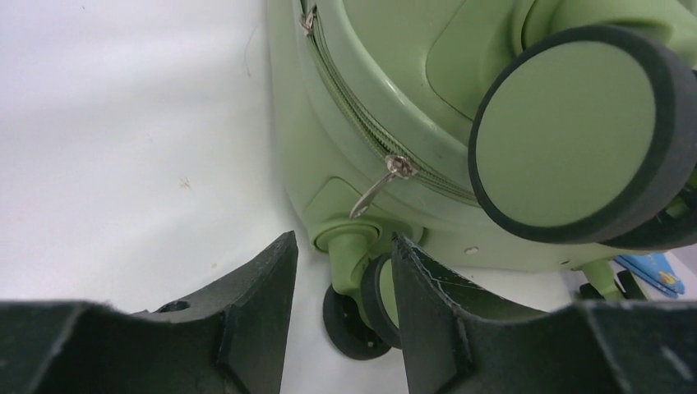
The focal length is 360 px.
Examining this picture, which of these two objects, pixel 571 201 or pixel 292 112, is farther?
pixel 292 112

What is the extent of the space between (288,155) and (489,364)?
183mm

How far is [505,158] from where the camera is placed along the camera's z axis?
0.328 feet

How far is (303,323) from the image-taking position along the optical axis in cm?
21.4

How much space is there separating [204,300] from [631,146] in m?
0.10

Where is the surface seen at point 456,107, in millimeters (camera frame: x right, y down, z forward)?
(41, -34, 131)

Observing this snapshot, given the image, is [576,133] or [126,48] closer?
[576,133]

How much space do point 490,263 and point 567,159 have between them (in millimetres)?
224

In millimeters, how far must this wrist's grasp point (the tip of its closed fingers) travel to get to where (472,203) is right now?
63

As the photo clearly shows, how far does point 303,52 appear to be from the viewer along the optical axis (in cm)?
18.5

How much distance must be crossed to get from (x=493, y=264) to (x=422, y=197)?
166mm

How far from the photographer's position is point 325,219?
20.5 centimetres

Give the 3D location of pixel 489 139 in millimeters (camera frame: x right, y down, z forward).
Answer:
(43, -18, 106)

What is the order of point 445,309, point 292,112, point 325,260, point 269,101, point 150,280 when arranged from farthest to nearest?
point 269,101, point 325,260, point 292,112, point 150,280, point 445,309

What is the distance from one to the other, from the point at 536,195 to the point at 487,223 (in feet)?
0.32

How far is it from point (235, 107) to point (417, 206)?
186mm

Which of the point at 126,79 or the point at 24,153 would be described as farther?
the point at 126,79

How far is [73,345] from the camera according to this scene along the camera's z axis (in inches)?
1.25

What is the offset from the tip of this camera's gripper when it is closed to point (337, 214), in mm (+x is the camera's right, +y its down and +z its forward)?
(-4, -8, 48)

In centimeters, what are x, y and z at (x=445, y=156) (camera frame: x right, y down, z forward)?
(4.0, -1.7, 14.3)

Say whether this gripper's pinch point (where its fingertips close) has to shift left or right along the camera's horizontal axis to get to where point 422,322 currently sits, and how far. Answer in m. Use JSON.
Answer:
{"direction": "right", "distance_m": 0.019}

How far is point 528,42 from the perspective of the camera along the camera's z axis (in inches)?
4.44

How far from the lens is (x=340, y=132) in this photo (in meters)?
0.16

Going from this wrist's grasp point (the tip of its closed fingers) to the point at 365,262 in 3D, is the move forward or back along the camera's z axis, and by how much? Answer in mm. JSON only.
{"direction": "forward", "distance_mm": 59}

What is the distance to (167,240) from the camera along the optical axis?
202 millimetres

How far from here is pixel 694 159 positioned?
0.231 ft

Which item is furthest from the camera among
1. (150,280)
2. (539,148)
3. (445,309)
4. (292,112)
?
(292,112)
